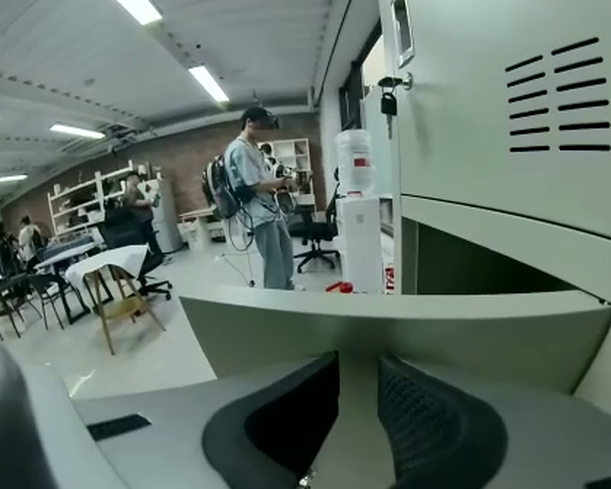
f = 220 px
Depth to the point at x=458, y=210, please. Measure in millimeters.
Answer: 164mm
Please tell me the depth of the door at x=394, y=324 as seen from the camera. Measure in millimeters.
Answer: 99mm
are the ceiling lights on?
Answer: yes, the ceiling lights are on.
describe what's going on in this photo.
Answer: a gripper is in front of a pale metal locker in a bright, office-like room. a person with a backpack and headgear stands nearby holding some equipment, and there are chairs, tables, shelves and a water dispenser around the room. a few other people are further back.
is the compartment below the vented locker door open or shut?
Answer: it's open, with its front panel folded down.
